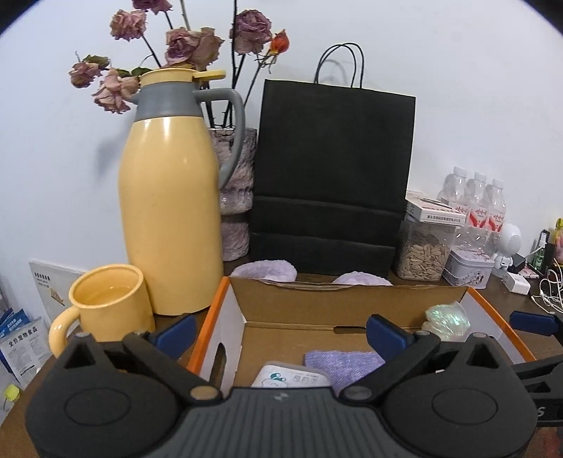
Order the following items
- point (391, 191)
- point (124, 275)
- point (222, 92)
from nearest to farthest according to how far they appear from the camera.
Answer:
1. point (222, 92)
2. point (124, 275)
3. point (391, 191)

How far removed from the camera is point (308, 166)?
40.2cm

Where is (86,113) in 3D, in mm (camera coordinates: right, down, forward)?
(-518, -372, 471)

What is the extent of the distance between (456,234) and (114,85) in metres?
0.676

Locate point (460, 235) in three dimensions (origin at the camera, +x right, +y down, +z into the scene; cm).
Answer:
(38.9, -4.2, 47.3)

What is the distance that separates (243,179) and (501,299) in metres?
0.560

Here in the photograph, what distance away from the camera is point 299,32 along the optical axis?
383 mm

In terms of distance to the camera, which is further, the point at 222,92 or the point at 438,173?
the point at 438,173

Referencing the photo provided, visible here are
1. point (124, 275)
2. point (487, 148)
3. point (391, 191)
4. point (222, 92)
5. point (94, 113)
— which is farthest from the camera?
point (94, 113)

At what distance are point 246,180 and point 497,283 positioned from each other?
0.594 meters

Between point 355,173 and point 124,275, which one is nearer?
point 124,275

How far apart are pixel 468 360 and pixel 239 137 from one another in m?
0.291

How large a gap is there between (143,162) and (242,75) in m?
0.319

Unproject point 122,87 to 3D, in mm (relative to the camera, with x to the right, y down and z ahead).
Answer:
(-223, -234, 258)

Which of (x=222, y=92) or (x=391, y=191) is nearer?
(x=222, y=92)

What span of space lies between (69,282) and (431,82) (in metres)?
1.186

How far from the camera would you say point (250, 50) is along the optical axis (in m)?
0.277

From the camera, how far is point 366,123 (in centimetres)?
36.1

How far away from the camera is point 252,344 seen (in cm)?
28.9

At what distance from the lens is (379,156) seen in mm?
377

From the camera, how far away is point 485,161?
0.446 m

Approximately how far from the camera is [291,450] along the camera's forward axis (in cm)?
4.1

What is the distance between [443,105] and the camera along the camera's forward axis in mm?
413
